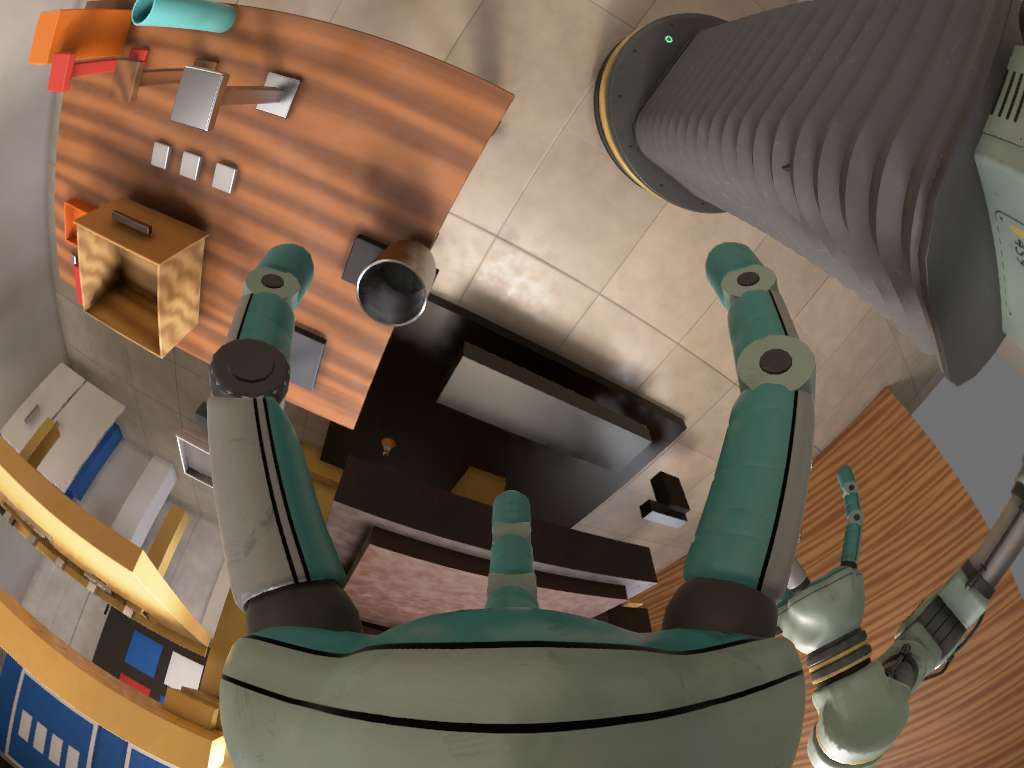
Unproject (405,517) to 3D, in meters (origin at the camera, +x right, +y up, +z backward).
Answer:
(-0.284, -0.356, -0.966)

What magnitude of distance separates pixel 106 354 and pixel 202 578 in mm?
1741

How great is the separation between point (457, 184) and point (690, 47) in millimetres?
760

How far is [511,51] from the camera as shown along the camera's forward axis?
0.802 meters

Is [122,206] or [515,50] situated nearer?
[122,206]

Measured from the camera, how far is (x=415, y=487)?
1.054m

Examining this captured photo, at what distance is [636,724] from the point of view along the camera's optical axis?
21mm

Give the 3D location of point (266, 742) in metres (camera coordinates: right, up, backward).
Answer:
(-0.026, -0.039, -0.023)

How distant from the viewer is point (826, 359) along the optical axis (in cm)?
144.8

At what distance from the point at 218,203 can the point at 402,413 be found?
1.247 metres

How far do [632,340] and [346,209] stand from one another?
1215 millimetres

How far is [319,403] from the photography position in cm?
52.7

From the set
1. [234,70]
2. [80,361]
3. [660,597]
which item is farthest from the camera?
[660,597]

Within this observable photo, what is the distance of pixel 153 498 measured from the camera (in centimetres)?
168.4

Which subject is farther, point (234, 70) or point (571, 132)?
point (571, 132)

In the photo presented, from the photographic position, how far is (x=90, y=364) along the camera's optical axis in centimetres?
139.1

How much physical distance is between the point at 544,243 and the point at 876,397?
2.203 m

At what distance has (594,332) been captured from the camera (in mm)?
1379

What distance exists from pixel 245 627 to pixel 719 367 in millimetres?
2208

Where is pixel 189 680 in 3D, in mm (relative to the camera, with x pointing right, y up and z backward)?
(-2080, -1912, -1334)

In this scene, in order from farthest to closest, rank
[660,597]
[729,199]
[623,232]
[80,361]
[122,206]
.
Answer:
1. [660,597]
2. [80,361]
3. [623,232]
4. [729,199]
5. [122,206]

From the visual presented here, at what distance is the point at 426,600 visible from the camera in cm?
114.7

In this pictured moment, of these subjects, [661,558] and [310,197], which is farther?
[661,558]
